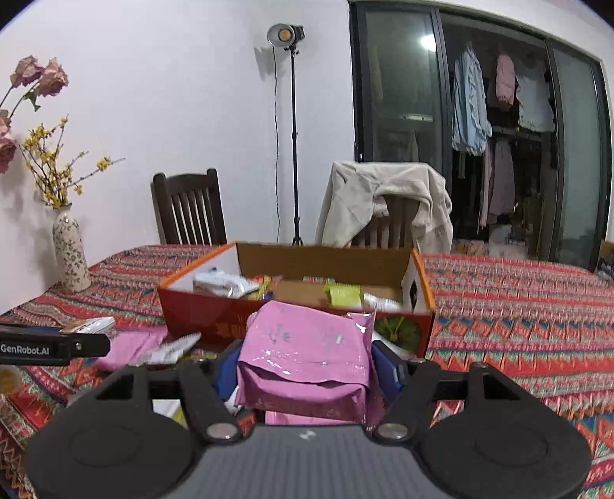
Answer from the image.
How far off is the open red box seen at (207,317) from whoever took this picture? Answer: Around 317 mm.
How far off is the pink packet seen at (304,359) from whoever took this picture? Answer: Around 112 mm.
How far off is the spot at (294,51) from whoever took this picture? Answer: Around 1602 mm.
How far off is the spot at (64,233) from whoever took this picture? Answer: Around 446 mm.
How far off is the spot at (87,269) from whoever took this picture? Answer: Around 511 mm.
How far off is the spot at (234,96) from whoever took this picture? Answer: Around 1365 mm.
